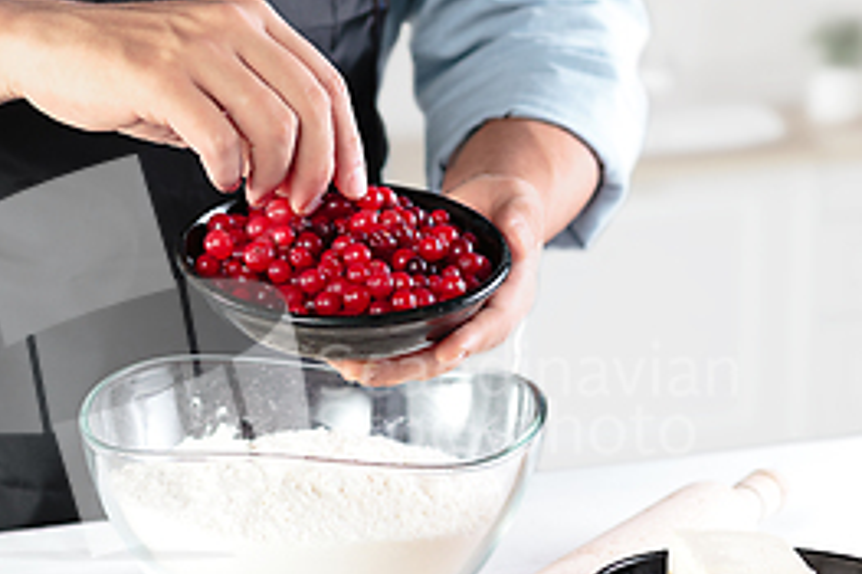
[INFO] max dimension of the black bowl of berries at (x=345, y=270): 0.153m
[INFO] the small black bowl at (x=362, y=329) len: 0.135m
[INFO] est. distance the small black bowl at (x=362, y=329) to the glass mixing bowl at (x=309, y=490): 0.078m
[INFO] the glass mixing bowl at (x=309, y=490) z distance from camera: 1.127m
